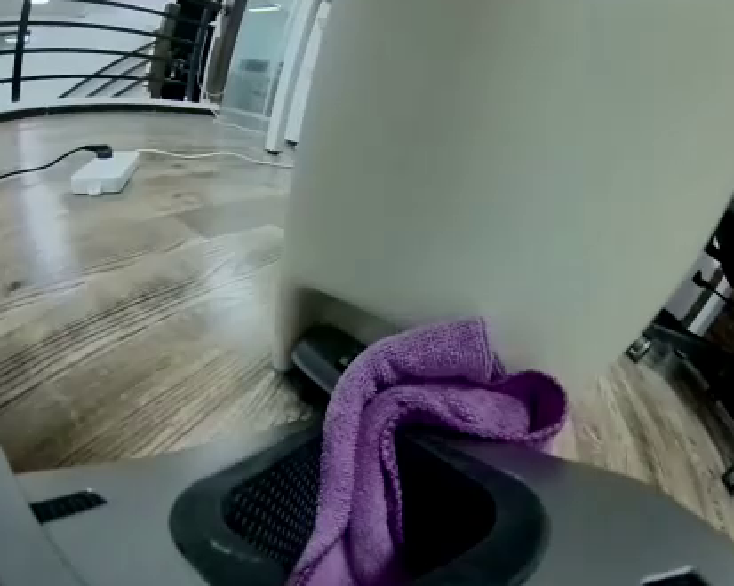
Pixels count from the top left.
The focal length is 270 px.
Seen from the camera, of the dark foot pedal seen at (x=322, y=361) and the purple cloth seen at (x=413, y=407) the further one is the dark foot pedal.
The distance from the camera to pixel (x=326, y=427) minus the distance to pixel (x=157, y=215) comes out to -22.6 centimetres.
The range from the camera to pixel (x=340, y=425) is 9.0 centimetres.
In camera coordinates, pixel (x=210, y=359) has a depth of 18.1 centimetres.
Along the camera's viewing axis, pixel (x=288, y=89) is 85.7 centimetres out.
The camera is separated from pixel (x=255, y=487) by 6.0 centimetres.
